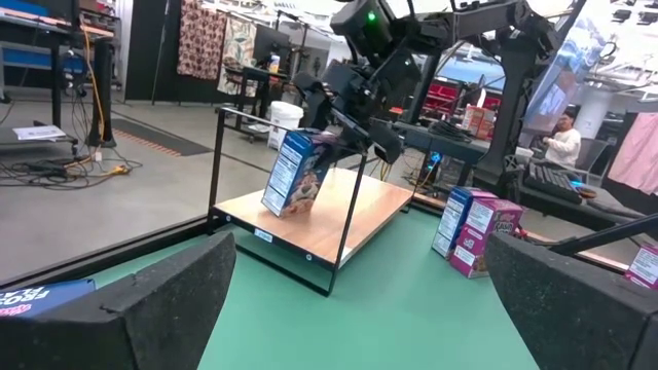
[request] Given the board near (329,222) and pixel (146,157), return the one closer to the camera.
[reply] the board near (329,222)
[request] Okay, pixel (144,131) versus pixel (234,271): which one's closer to the camera?
[reply] pixel (234,271)
[request] In terms of depth, which comes first from the camera: pixel (299,181) or pixel (146,127)?
[reply] pixel (299,181)
[request] Can you tell how far pixel (69,88) is from the camera in metres?
[reply] ~3.05 metres
[request] Is pixel (407,48) in excess of 0.21 metres from the lens?
[reply] yes
[request] How far apart are pixel (144,131) and the board near (329,222) in real space, point to point in metres?
[reply] ~3.75 metres
